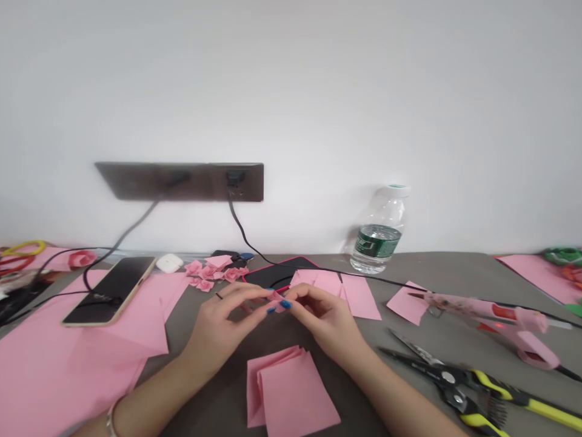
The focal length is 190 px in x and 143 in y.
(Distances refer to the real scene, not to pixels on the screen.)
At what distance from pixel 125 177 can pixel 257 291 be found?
0.979 ft

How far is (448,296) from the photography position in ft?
1.018

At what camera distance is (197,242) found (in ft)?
1.255

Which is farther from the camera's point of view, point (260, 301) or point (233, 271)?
point (233, 271)

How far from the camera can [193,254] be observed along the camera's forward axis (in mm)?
401

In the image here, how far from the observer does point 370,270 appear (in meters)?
0.409

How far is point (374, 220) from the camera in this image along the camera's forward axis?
1.147 feet

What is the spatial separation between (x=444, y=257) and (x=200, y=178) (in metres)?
0.547

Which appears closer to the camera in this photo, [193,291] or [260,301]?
[260,301]

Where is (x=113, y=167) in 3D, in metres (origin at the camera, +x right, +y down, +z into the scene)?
(-0.264, -0.101, 0.242)

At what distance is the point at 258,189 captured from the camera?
304mm

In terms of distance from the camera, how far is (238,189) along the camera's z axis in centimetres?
29.9

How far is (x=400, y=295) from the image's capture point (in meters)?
0.345

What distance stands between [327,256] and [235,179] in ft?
1.002

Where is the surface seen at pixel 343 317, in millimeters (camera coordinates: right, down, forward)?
(60, 156, 237)

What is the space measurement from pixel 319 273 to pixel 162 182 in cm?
34.7

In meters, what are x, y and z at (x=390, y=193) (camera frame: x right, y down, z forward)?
(0.149, -0.050, 0.320)

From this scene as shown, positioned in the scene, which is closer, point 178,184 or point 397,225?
point 178,184

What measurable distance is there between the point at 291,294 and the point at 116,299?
291mm

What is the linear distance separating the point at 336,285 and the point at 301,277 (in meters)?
0.063

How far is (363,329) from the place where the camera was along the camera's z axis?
290mm
